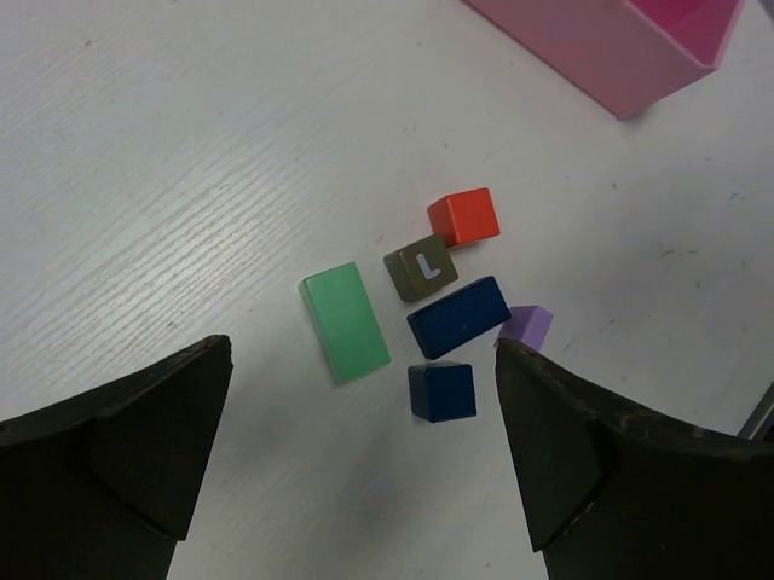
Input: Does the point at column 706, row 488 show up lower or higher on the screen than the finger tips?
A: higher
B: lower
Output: B: lower
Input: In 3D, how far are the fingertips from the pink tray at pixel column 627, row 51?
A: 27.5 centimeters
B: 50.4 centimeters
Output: A: 27.5 centimeters
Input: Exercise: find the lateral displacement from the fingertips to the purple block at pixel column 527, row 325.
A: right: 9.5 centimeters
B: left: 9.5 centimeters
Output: A: right: 9.5 centimeters
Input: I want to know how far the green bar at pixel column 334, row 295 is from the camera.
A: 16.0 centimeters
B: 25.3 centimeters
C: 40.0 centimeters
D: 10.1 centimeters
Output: B: 25.3 centimeters
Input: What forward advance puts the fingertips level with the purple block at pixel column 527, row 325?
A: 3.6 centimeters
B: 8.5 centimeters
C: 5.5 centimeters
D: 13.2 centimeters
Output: B: 8.5 centimeters
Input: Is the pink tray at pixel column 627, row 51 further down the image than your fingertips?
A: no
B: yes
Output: A: no
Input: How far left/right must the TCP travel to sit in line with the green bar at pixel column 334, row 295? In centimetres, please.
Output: left: 1.8 centimeters
